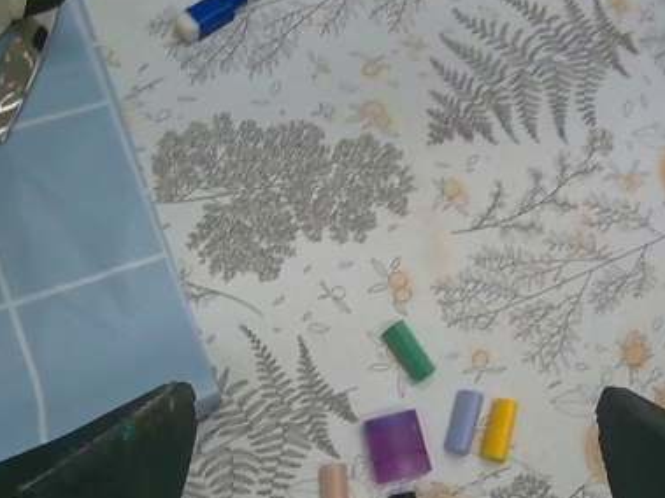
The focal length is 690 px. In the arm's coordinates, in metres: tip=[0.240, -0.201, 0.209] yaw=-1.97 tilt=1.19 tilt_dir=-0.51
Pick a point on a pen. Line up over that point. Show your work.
Pen: at (218, 7)
Going straight down, the gripper lands at: (291, 468)
Offset right in the picture ≈ -0.053 m
Offset up in the picture ≈ 0.228 m
Picture right, in the arm's axes = (cos(yaw), sin(yaw)) = (cos(-1.97), sin(-1.97)) = (-0.389, -0.921)
Picture up, in the arm's axes = (-sin(yaw), cos(yaw)) = (0.921, -0.389)
Move = offset right * picture right + offset up * picture up = -0.053 * (-0.389, -0.921) + 0.228 * (0.921, -0.389) = (0.231, -0.040) m
Goal = tip + move = (0.240, -0.201) + (0.231, -0.040) = (0.471, -0.241) m
Length of the move = sqrt(0.231^2 + (-0.040)^2) = 0.234 m
Lined up before the move (within 0.02 m)? 0.234 >= 0.02, so no
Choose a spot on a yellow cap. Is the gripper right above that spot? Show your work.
Yellow cap: at (504, 411)
Going straight down, the gripper lands at: (291, 468)
Offset right in the picture ≈ 0.102 m
Offset up in the picture ≈ 0.030 m
Picture right, in the arm's axes = (cos(yaw), sin(yaw)) = (cos(-1.97), sin(-1.97)) = (-0.389, -0.921)
Picture up, in the arm's axes = (-sin(yaw), cos(yaw)) = (0.921, -0.389)
Move = offset right * picture right + offset up * picture up = 0.102 * (-0.389, -0.921) + 0.030 * (0.921, -0.389) = (-0.012, -0.106) m
Goal = tip + move = (0.240, -0.201) + (-0.012, -0.106) = (0.228, -0.307) m
Length of the move = sqrt((-0.012)^2 + (-0.106)^2) = 0.107 m
Lined up (within 0.02 m)? 0.107 >= 0.02, so no
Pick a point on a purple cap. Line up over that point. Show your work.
Purple cap: at (393, 437)
Going straight down, the gripper lands at: (291, 468)
Offset right in the picture ≈ 0.045 m
Offset up in the picture ≈ 0.015 m
Picture right, in the arm's axes = (cos(yaw), sin(yaw)) = (cos(-1.97), sin(-1.97)) = (-0.389, -0.921)
Picture up, in the arm's axes = (-sin(yaw), cos(yaw)) = (0.921, -0.389)
Move = offset right * picture right + offset up * picture up = 0.045 * (-0.389, -0.921) + 0.015 * (0.921, -0.389) = (-0.004, -0.047) m
Goal = tip + move = (0.240, -0.201) + (-0.004, -0.047) = (0.236, -0.248) m
Length of the move = sqrt((-0.004)^2 + (-0.047)^2) = 0.047 m
Lined up before the move (within 0.02 m)? 0.047 >= 0.02, so no
